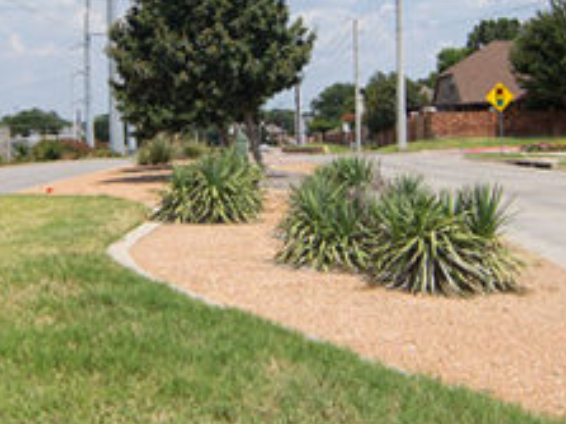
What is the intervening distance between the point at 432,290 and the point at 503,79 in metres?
59.8

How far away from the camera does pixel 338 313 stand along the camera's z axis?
861 cm

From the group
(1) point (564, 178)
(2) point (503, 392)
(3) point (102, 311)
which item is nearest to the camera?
(2) point (503, 392)

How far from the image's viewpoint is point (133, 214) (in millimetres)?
16244

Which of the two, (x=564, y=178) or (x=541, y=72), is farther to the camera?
(x=541, y=72)

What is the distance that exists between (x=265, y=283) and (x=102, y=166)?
123 feet

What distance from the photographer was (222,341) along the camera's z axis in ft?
22.3

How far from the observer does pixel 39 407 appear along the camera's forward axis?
5.32 m

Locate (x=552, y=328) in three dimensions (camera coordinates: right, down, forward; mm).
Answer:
(2164, 925, 8200)

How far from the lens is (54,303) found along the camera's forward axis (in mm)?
7867

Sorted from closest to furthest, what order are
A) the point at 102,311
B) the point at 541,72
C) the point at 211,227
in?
the point at 102,311
the point at 211,227
the point at 541,72

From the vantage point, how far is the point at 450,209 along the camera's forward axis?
10431 mm

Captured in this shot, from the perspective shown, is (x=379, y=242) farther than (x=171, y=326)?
Yes

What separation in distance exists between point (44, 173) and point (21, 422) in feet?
124

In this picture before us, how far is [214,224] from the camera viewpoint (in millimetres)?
15323

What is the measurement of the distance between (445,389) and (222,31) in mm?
17687

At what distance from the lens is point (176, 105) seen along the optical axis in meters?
24.2

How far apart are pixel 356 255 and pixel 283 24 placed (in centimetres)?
1370

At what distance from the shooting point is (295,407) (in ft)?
17.7

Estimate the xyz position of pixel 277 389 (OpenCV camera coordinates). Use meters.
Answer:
(-0.04, 0.99, 5.67)

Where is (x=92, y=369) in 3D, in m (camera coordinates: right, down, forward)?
(-1.16, 0.94, 6.04)

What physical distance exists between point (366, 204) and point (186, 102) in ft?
41.7

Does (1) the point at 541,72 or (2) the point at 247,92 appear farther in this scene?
(1) the point at 541,72
